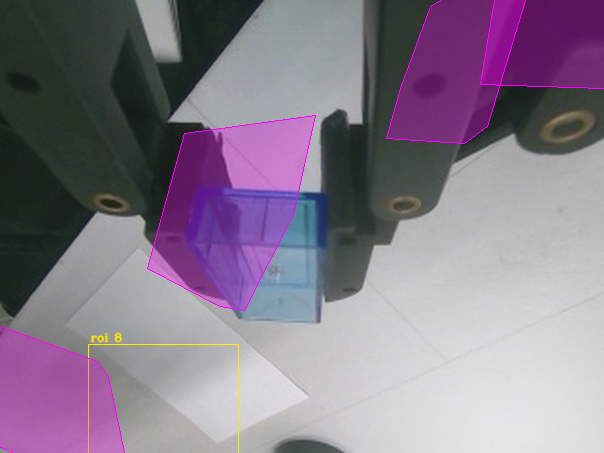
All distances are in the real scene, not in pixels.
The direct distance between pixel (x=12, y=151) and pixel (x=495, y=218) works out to 26 centimetres.
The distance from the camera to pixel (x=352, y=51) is 16 centimetres.
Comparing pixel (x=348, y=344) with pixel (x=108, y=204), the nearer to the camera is pixel (x=108, y=204).
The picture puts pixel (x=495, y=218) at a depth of 18 centimetres.
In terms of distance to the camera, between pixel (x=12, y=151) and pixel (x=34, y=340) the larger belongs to pixel (x=34, y=340).
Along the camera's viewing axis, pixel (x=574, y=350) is 21 centimetres out.
